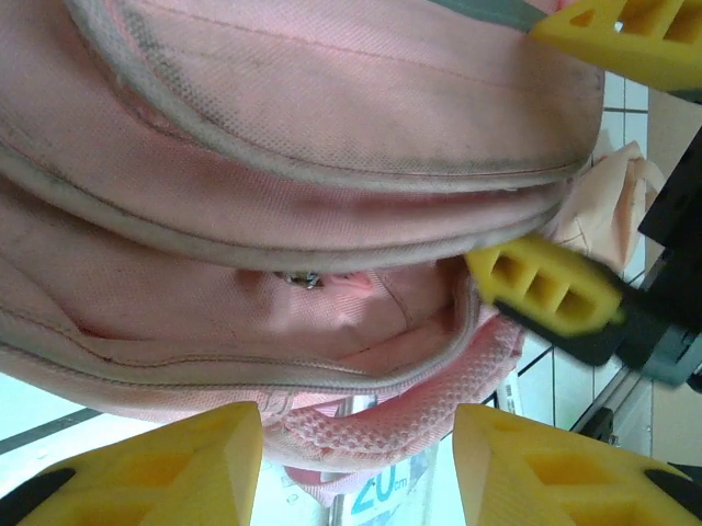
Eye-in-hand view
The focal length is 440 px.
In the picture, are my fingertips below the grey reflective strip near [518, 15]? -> yes
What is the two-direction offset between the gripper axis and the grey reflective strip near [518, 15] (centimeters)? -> 5.2 cm right, 8.3 cm up
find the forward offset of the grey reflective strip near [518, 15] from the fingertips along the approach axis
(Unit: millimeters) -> 91 mm
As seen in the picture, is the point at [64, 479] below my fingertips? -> yes
